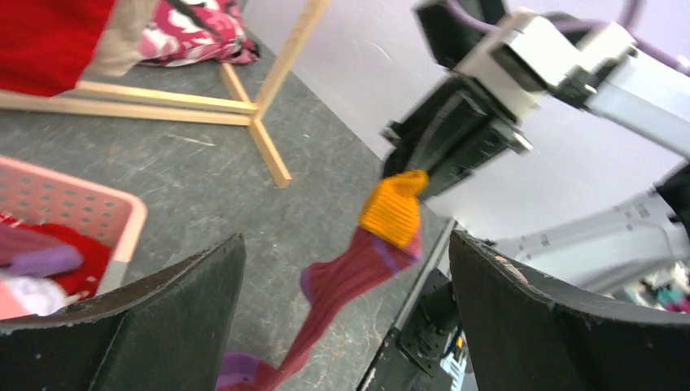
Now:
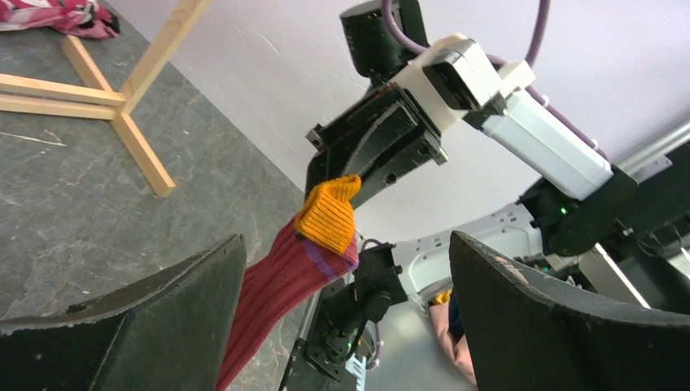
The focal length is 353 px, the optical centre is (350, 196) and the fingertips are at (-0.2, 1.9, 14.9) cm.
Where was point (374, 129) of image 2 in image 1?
[440, 123]
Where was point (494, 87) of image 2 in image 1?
[570, 62]
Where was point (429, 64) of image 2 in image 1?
[495, 47]
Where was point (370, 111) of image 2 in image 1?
[436, 103]
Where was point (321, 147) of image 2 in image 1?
[397, 144]
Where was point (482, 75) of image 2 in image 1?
[550, 50]
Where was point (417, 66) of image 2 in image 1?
[481, 50]
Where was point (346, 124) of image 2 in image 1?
[415, 119]
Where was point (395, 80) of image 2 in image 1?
[459, 68]
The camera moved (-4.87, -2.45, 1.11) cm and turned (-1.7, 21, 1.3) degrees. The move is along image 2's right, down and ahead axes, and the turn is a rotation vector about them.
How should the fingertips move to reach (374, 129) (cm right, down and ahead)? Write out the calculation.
Match in image 1: (440, 123)
Lens distortion: small
With the camera's turn undone = (440, 123) rotated by (1.7, -21, -1.3) degrees = (307, 113)
Disparity in x = 307 - 374 = -67 px
Pixels from centre = 307 - 350 = -43 px
Depth = (focal length · move right - pixels from centre · move ahead) / disparity = (353 · (-4.87) - (-43) · 1.11) / (-67) = (-1719.11 - (-47.73)) / (-67) = -1671.38 / (-67) = 24.9 cm
Right of the camera = (x - centre x) · depth / focal length = (374 - 350) · 24.9 / 353 = 1.7 cm
Down from the camera = (y - centre y) · depth / focal length = (129 - 196) · 24.9 / 353 = -4.7 cm
Offset = (right, down, depth) - fingertips = (1.7, -4.7, 24.9) - (-0.2, 1.9, 14.9) = (1.9, -6.6, 10.0) cm
Is that point where the fingertips would close? no
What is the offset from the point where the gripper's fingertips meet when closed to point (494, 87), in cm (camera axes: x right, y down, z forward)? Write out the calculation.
Match in image 1: (570, 62)
Lens distortion: small
With the camera's turn undone = (570, 62) rotated by (1.7, -21, -1.3) degrees = (417, 66)
Disparity in x = 417 - 494 = -77 px
Pixels from centre = 417 - 350 = 67 px
Depth = (focal length · move right - pixels from centre · move ahead) / disparity = (353 · (-4.87) - 67 · 1.11) / (-77) = (-1719.11 - 74.37) / (-77) = -1793.48 / (-77) = 23.3 cm
Right of the camera = (x - centre x) · depth / focal length = (494 - 350) · 23.3 / 353 = 9.5 cm
Down from the camera = (y - centre y) · depth / focal length = (87 - 196) · 23.3 / 353 = -7.2 cm
Offset = (right, down, depth) - fingertips = (9.5, -7.2, 23.3) - (-0.2, 1.9, 14.9) = (9.7, -9.1, 8.4) cm
Is that point where the fingertips would close? no
